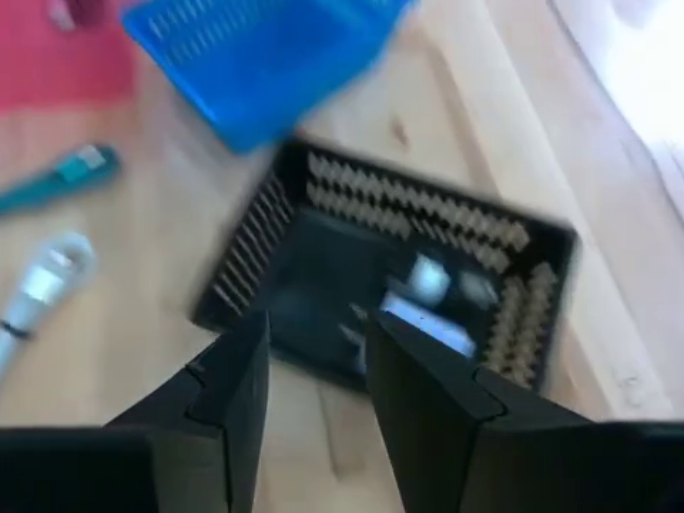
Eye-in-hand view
Query: Measuring the gap starting at the white plug and ending at the gripper, which direction would the ruler point, from the camera's view, left or right?
a) right b) left
Result: a
Query: If the white plug were knocked straight sideways toward the farther of the photo's left and right edges, which edge would it head for, left or right?
a) left b) right
Result: b
